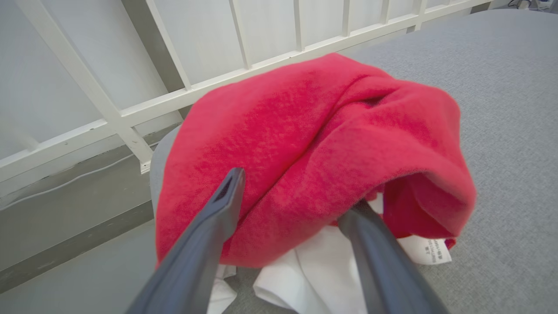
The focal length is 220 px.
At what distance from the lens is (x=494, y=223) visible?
0.486 feet

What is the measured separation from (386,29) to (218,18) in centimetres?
61.0

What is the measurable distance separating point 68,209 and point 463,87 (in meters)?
0.835

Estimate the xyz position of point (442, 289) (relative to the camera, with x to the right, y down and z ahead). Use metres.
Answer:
(0.102, 0.083, 0.129)

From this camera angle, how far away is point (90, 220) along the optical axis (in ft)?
1.782

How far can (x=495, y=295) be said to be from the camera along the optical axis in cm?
12.3

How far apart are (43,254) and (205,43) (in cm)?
76.9

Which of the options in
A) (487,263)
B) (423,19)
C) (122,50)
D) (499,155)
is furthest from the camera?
(423,19)

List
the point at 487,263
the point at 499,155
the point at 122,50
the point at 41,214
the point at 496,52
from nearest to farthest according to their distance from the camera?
the point at 487,263 < the point at 499,155 < the point at 496,52 < the point at 41,214 < the point at 122,50

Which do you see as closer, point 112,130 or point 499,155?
point 499,155

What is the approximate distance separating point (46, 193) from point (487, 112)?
952 mm

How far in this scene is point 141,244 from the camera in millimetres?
525

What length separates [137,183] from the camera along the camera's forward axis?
563 mm

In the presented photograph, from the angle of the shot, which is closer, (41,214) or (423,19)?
(41,214)

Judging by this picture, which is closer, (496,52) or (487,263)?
(487,263)

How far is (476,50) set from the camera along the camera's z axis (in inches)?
11.94

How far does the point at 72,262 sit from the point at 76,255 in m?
0.017

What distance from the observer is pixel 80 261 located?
505 millimetres

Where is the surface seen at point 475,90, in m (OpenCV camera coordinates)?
(0.230, -0.078, 0.240)

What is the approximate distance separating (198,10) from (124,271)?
77.4 centimetres

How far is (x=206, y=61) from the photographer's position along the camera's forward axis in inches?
29.75

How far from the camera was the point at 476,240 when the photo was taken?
14.3 centimetres

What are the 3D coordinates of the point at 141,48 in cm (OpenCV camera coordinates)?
(-44.7, -35.2, 67.7)
